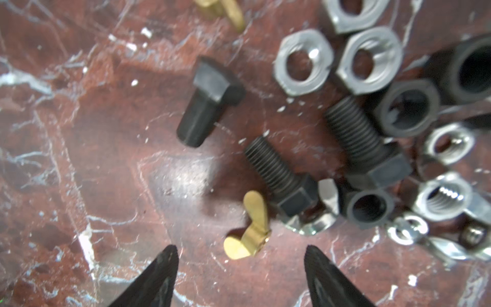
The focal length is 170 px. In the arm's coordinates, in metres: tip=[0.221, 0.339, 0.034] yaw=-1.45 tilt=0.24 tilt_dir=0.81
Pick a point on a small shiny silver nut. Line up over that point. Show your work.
Small shiny silver nut: at (307, 41)
Spot straight below the gripper: (241, 233)
Offset right in the picture: about 0.029 m
Offset up in the picture: about 0.098 m
Picture right, in the arm's axes = (cos(yaw), sin(yaw)) = (cos(-1.45), sin(-1.45)) = (0.121, -0.993)
Picture up, in the arm's axes = (-sin(yaw), cos(yaw)) = (0.993, 0.121)
Move = offset right * picture right + offset up * picture up = 0.029 * (0.121, -0.993) + 0.098 * (0.993, 0.121) = (0.101, -0.017) m
New position = tip + move = (0.221, 0.339) + (0.101, -0.017) = (0.322, 0.322) m
Length of the move = sqrt(0.101^2 + (-0.017)^2) = 0.102 m
Lined up before the move (within 0.02 m)? 0.102 >= 0.02, so no
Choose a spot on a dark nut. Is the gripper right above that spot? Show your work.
Dark nut: at (403, 108)
Spot straight below the gripper: (241, 233)
Offset right in the picture: about 0.080 m
Offset up in the picture: about 0.072 m
Picture right, in the arm's axes = (cos(yaw), sin(yaw)) = (cos(-1.45), sin(-1.45)) = (0.121, -0.993)
Picture up, in the arm's axes = (-sin(yaw), cos(yaw)) = (0.993, 0.121)
Move = offset right * picture right + offset up * picture up = 0.080 * (0.121, -0.993) + 0.072 * (0.993, 0.121) = (0.081, -0.071) m
New position = tip + move = (0.221, 0.339) + (0.081, -0.071) = (0.302, 0.268) m
Length of the move = sqrt(0.081^2 + (-0.071)^2) = 0.108 m
Lined up (within 0.02 m)? 0.108 >= 0.02, so no
